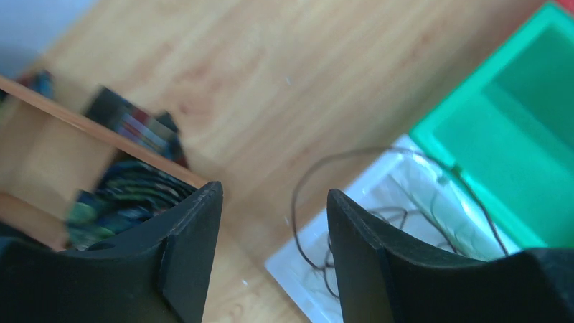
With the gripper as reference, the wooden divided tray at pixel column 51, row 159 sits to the left.
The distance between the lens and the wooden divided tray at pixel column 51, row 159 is 0.27 m.
